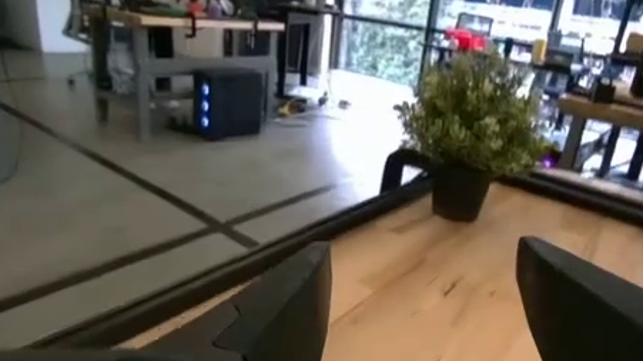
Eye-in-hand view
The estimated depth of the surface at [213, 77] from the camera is 325 cm.
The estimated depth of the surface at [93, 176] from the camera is 269 cm.
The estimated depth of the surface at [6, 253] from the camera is 194 cm.
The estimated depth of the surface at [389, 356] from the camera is 36 cm.
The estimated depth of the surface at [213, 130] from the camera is 339 cm.
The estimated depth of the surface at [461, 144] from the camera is 51 cm.
